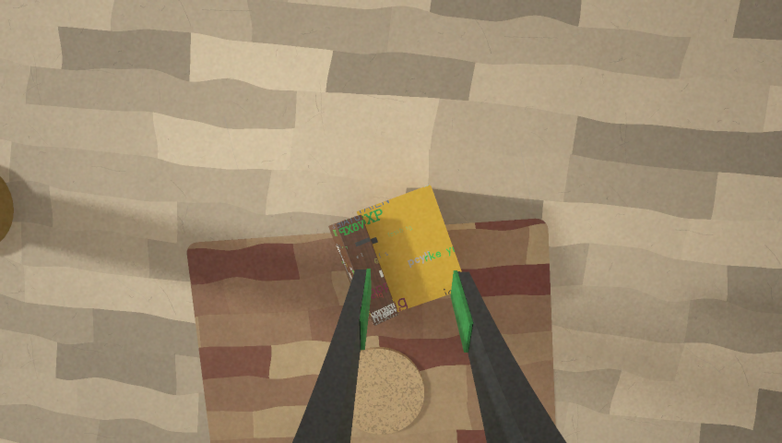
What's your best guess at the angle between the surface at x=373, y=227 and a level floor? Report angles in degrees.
0°
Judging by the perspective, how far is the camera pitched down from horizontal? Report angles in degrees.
85°
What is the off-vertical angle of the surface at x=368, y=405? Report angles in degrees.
90°
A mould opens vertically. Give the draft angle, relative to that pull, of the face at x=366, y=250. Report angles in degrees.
72°
